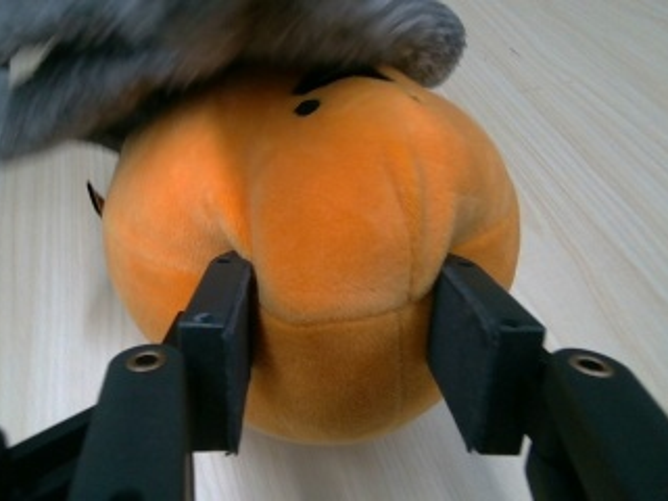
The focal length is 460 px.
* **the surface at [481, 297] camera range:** 3 inches
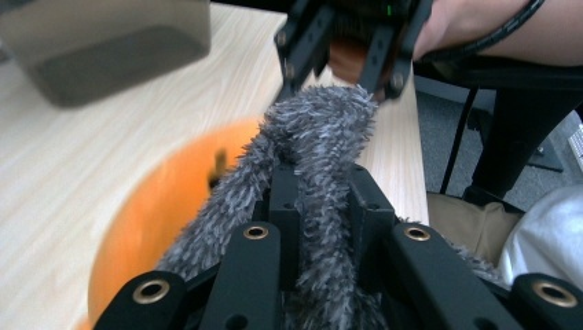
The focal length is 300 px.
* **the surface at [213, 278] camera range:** 3 inches
